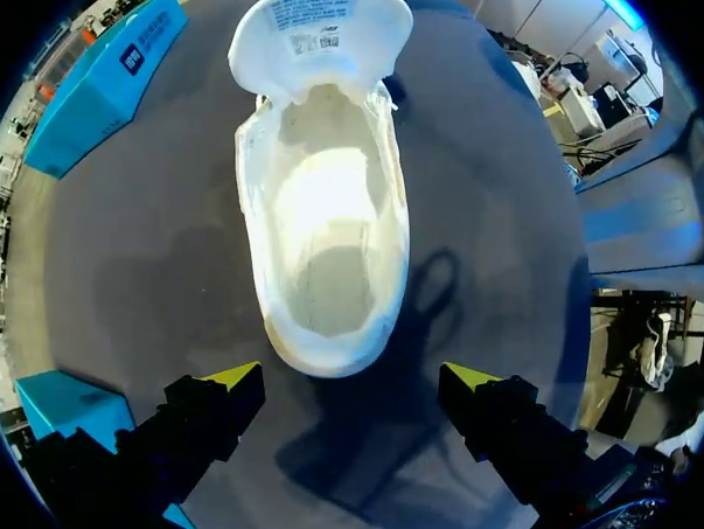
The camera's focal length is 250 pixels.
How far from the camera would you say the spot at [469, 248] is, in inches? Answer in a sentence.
The spot at [469, 248] appears at a camera distance of 8.5 in.
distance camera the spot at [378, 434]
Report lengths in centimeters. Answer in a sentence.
The estimated depth of the spot at [378, 434] from the camera is 19.5 cm.
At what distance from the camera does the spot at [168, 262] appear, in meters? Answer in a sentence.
The range from the camera to the spot at [168, 262] is 0.204 m.
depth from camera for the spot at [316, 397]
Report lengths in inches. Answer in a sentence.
The range from the camera to the spot at [316, 397] is 7.8 in.
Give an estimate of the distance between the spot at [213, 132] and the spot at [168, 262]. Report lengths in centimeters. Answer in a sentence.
The spot at [213, 132] and the spot at [168, 262] sit about 15.2 cm from each other.
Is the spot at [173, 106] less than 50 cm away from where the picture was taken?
yes
